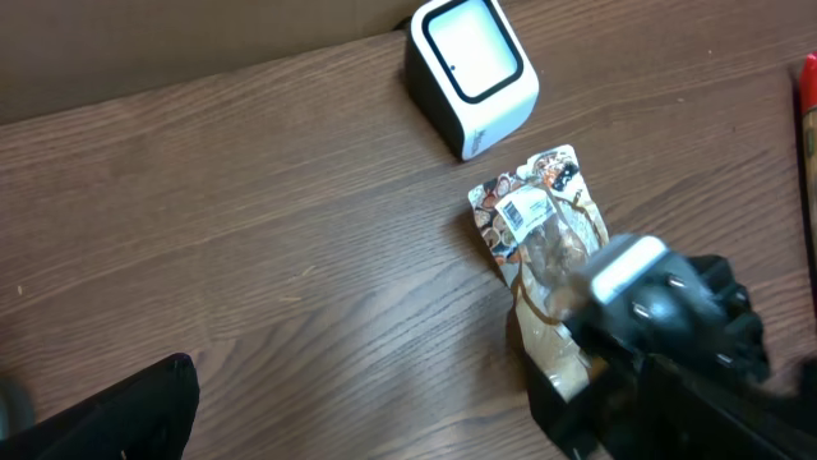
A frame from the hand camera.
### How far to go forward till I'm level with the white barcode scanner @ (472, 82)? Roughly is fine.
30 centimeters

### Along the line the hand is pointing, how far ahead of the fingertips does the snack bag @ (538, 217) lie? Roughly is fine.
26 centimeters

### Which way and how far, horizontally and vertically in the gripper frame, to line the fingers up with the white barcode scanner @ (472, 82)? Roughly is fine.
right: 5 centimeters, up: 3 centimeters

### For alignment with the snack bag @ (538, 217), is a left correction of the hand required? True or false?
false

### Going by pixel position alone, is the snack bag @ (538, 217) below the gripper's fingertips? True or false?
false

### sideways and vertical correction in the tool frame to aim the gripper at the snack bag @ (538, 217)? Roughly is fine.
right: 11 centimeters, down: 8 centimeters

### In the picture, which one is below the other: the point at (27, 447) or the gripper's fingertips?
the point at (27, 447)

